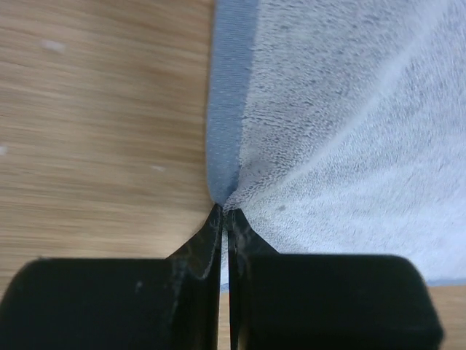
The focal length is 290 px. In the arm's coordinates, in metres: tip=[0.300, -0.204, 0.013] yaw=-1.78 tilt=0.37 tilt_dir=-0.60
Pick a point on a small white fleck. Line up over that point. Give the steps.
Small white fleck: at (51, 45)
Where the gripper would land: (226, 209)
Error right in the picture ≈ -0.062 m
Error up in the picture ≈ 0.080 m
Picture right, in the arm's axes = (cos(yaw), sin(yaw)) = (cos(-1.78), sin(-1.78)) = (-0.208, -0.978)
Picture up, in the arm's axes = (-sin(yaw), cos(yaw)) = (0.978, -0.208)
Move = error right × picture right + error up × picture up = -0.062 × (-0.208, -0.978) + 0.080 × (0.978, -0.208) = (0.091, 0.044) m
Target = tip + move = (0.300, -0.204) + (0.091, 0.044) = (0.391, -0.160) m
Length of the move = √(0.091² + 0.044²) = 0.101 m
Lined up before the move (within 0.02 m)? 0.101 ≥ 0.02, so no
